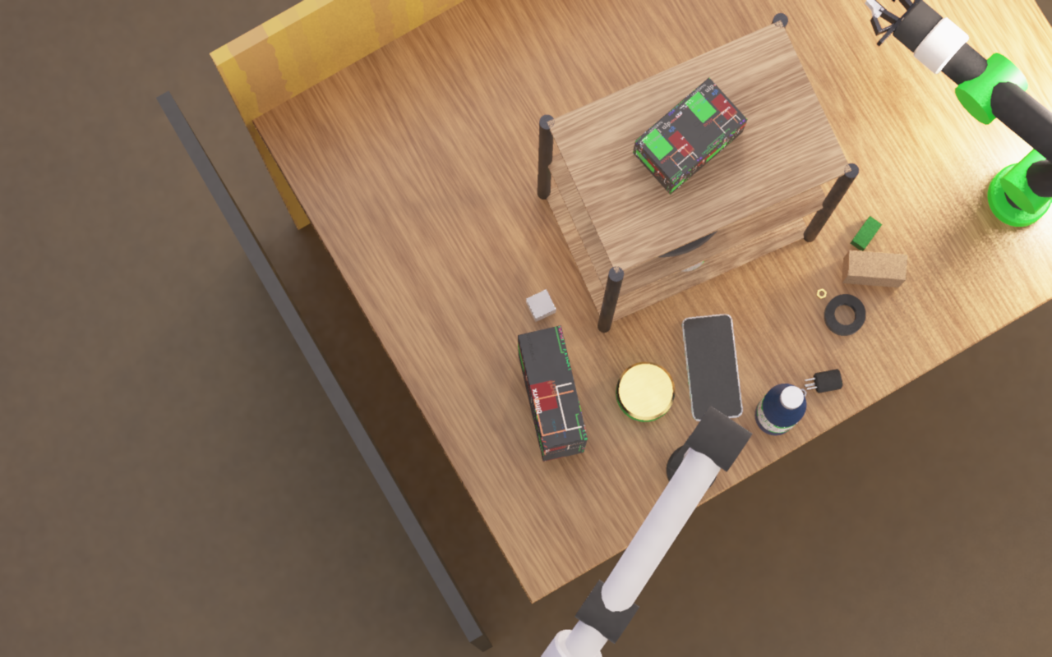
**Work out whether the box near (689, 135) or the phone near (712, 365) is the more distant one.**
the phone

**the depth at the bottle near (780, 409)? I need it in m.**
3.42 m

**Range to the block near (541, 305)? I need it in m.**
3.59 m

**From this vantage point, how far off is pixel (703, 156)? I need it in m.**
3.09 m

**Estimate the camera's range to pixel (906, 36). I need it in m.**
3.45 m

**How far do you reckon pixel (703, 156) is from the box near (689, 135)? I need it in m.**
0.03 m

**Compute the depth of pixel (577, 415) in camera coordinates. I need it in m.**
3.39 m

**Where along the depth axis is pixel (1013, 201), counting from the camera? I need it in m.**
3.54 m

